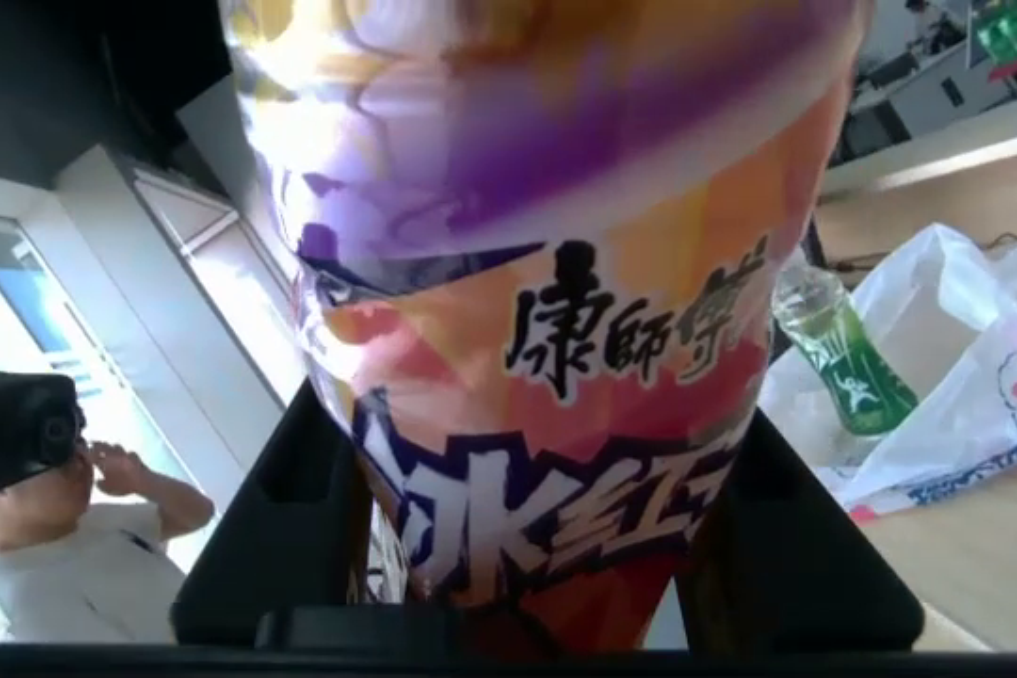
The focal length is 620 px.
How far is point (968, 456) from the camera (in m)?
0.482
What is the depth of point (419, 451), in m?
0.070
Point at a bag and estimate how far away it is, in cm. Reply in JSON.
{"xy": [963, 311], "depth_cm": 53.1}
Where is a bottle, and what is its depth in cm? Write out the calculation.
Pixel: (874, 402)
Edge pixels: (810, 361), (863, 327)
Apparent size = √((863 - 810)² + (361 - 327)²) = 63 px
True size ≈ 5.8 cm
Distance = focal length × true size / apparent size = 620 × 5.8 / 63 = 57.1 cm
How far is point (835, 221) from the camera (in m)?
1.077
